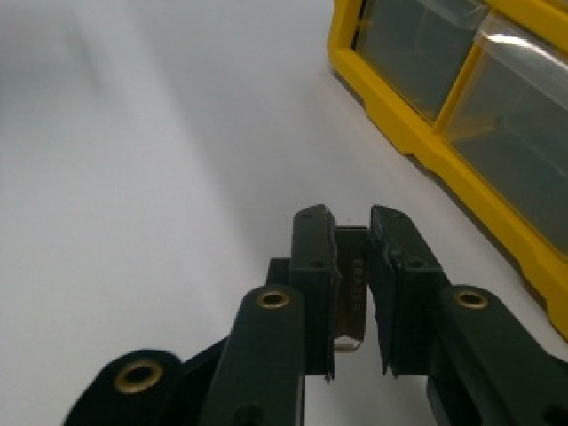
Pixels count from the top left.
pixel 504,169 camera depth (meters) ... 0.210
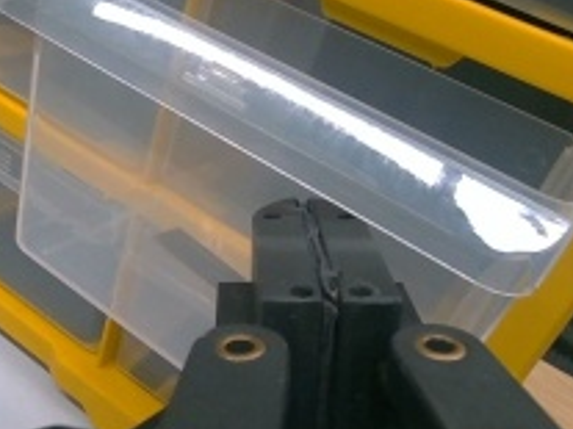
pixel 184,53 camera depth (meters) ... 0.106
